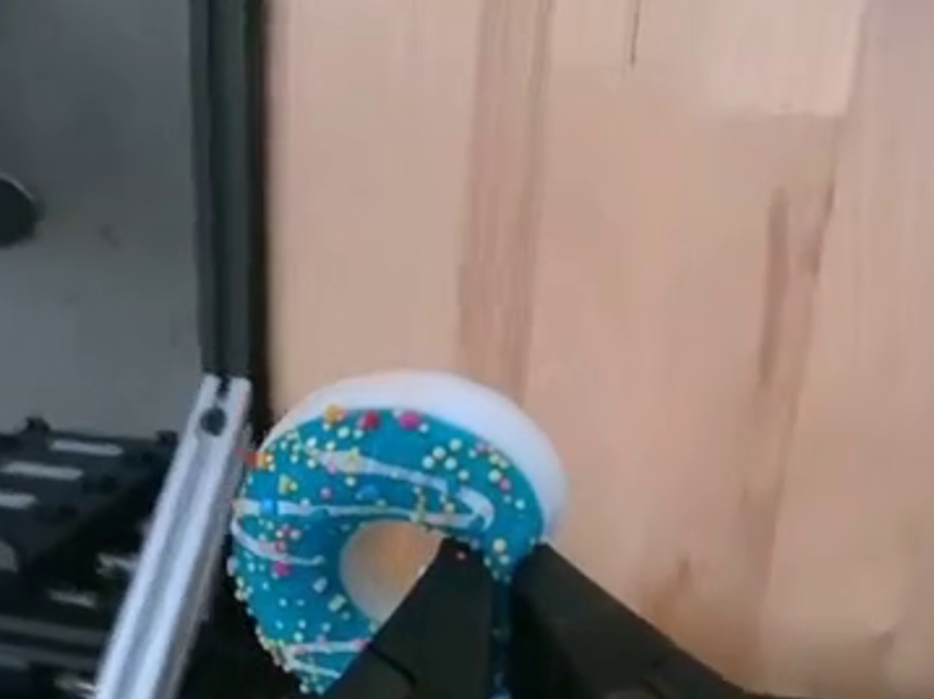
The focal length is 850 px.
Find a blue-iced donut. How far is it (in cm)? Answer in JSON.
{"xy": [405, 449], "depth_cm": 9.6}
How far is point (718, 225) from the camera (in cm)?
27.8
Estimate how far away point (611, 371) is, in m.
0.30
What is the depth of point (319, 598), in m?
0.11
